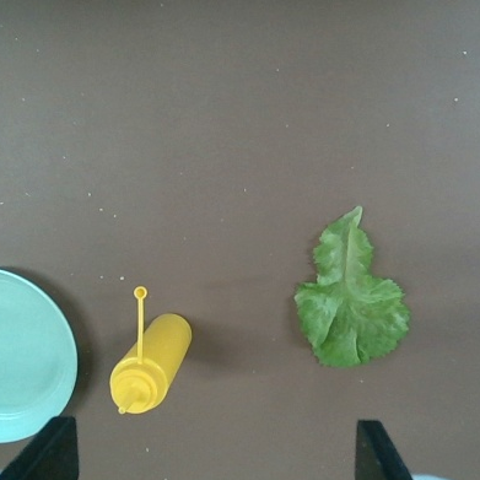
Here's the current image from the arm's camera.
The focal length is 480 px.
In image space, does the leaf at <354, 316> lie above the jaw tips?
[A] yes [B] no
A
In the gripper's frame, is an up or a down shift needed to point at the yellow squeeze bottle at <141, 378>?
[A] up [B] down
B
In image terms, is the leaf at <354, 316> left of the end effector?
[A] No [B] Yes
A
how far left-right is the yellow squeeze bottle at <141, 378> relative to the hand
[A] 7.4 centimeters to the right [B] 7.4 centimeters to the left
B
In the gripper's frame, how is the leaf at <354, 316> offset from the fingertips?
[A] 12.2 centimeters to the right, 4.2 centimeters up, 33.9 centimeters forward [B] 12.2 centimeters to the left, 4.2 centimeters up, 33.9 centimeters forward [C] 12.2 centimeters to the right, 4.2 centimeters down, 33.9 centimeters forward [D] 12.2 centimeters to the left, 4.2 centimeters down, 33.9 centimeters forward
C
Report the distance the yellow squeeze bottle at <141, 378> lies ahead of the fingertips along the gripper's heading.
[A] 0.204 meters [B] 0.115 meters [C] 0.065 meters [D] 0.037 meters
A
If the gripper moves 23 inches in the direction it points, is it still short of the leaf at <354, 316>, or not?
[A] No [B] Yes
A
